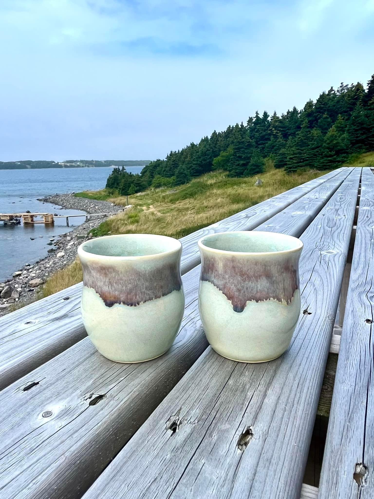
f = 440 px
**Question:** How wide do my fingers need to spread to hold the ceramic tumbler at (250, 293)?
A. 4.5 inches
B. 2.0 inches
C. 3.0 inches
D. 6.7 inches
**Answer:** C

